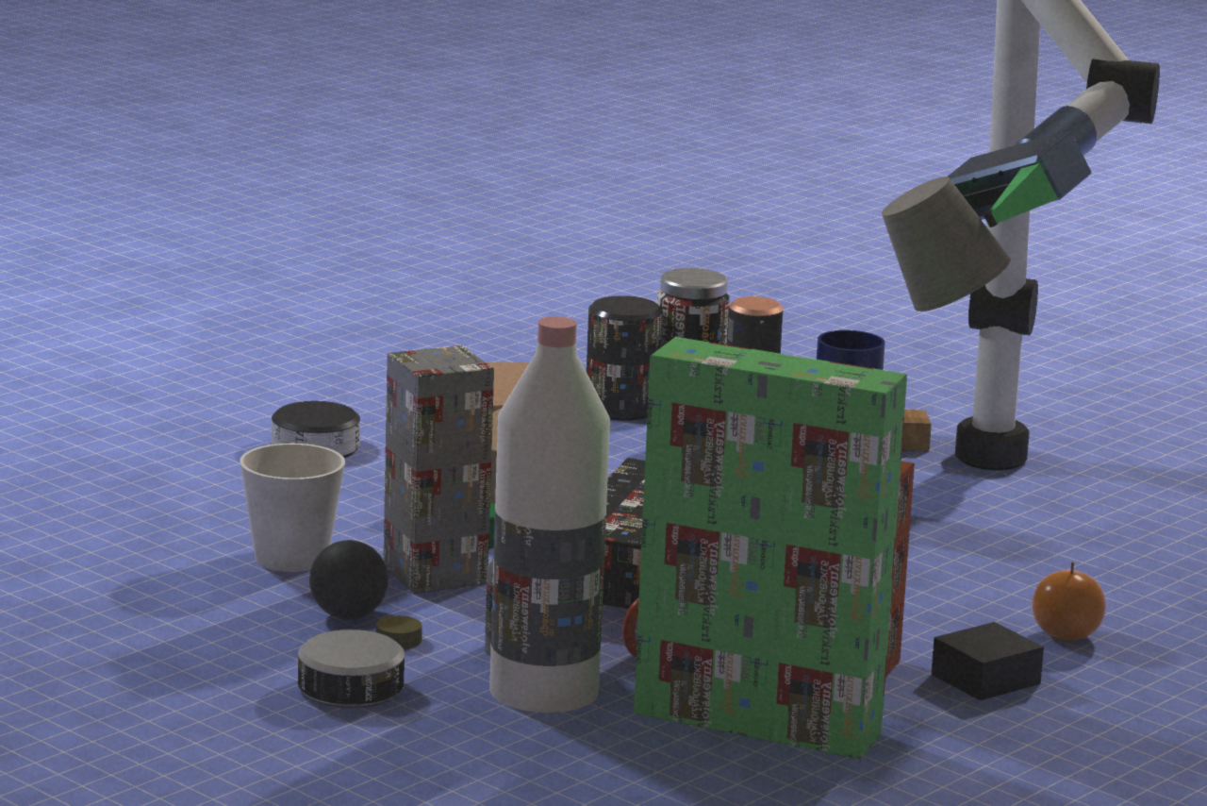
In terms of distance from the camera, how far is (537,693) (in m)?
2.63

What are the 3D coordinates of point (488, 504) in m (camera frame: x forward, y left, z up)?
(2.868, 0.099, -0.087)

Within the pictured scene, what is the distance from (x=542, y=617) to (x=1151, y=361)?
3.831ft

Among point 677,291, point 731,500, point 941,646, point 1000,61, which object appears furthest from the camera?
point 677,291

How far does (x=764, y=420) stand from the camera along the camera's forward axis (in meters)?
2.52

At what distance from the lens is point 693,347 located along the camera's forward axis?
8.424ft

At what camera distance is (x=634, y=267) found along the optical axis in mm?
3826

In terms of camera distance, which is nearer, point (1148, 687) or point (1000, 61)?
point (1148, 687)

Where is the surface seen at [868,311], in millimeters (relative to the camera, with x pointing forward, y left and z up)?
(3698, -295, 101)

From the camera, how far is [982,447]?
3211 millimetres

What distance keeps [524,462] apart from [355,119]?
1.92 meters

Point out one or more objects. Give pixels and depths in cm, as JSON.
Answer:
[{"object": "ball", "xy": [349, 579], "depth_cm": 276.6}, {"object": "cup", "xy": [291, 502], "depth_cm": 286.8}]

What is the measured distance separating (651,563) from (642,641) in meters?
0.07

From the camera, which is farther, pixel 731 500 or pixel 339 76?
pixel 339 76

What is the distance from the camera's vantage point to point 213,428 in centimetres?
324.5

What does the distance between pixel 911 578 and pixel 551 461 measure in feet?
1.64

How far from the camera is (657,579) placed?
2.60m

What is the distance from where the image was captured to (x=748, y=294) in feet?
12.27
